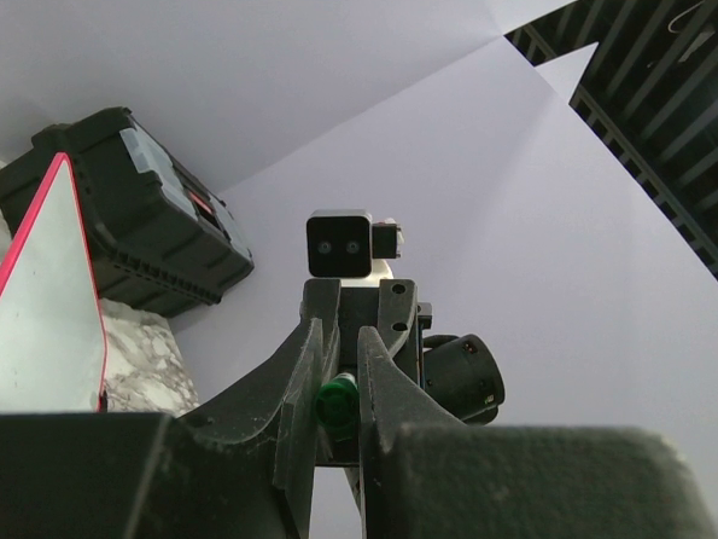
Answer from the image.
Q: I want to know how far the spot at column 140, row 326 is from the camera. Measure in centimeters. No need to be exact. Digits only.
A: 83
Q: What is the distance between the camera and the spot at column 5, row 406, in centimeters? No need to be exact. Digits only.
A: 29
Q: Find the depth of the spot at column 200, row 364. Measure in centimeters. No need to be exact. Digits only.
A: 95
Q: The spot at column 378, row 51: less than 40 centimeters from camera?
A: No.
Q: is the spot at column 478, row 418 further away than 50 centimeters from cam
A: No.
